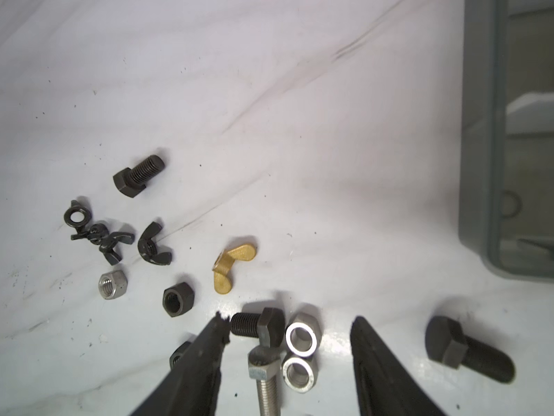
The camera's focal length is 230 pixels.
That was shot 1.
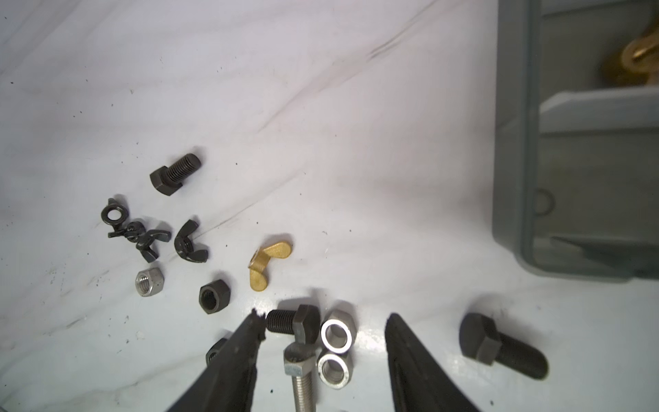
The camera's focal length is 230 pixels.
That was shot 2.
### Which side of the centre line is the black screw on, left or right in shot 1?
right

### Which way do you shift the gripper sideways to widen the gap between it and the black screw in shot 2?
left

